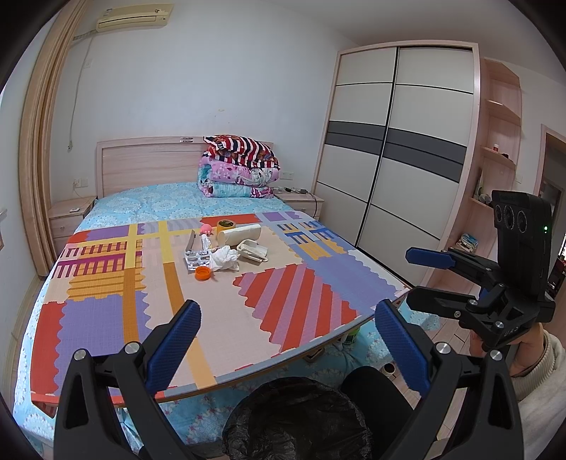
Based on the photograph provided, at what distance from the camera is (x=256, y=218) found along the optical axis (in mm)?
679

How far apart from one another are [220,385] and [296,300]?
8.28 inches

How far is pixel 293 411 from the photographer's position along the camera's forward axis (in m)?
0.351

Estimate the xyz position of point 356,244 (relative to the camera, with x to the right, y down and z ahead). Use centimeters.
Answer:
(71.4, 2.5, 223.4)

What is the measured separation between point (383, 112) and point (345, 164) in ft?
2.401

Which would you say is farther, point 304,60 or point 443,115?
point 304,60

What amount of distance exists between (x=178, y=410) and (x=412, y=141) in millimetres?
2215

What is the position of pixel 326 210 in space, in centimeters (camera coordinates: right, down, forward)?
(44.1, -38.4, 253.6)

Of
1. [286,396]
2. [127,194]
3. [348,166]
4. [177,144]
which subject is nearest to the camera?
[286,396]

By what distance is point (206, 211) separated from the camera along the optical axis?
1.358 meters

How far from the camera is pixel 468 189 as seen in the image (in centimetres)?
123.6

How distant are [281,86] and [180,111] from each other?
3.515 feet

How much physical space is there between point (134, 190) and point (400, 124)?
2.512 metres

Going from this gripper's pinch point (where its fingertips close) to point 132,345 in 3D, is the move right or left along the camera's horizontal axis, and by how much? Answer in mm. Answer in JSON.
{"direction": "left", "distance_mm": 62}

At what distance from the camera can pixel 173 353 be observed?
0.244 ft

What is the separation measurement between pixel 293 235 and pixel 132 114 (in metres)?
1.909

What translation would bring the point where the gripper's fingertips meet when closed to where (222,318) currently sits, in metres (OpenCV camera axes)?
(-0.105, 0.085, 0.186)

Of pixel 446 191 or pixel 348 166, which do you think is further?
pixel 348 166

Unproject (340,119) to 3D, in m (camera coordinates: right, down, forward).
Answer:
(0.587, -1.401, 2.155)

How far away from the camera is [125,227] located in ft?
1.545

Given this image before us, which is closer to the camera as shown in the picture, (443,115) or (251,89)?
(443,115)

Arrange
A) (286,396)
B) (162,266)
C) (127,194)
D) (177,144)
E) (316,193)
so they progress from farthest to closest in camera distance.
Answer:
(316,193), (177,144), (127,194), (162,266), (286,396)

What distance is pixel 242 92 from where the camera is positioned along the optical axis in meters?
1.729

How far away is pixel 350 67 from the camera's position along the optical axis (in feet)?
6.072

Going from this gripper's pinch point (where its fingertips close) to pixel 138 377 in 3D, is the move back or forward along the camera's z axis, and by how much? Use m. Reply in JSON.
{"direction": "back", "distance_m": 0.083}

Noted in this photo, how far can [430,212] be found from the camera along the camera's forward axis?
4.965 ft

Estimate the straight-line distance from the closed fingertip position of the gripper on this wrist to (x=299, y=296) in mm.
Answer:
280
